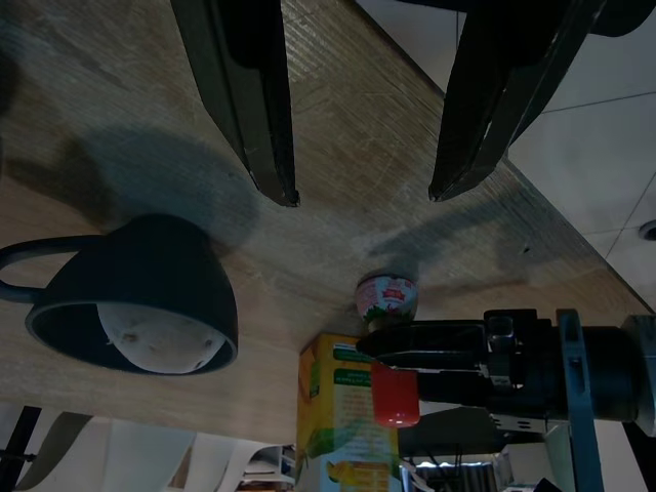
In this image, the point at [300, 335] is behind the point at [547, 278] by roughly 8.9 cm.
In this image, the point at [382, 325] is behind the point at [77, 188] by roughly 5.4 cm.
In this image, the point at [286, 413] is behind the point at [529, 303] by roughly 31.6 cm.
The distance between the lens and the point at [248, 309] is 32.3 cm.
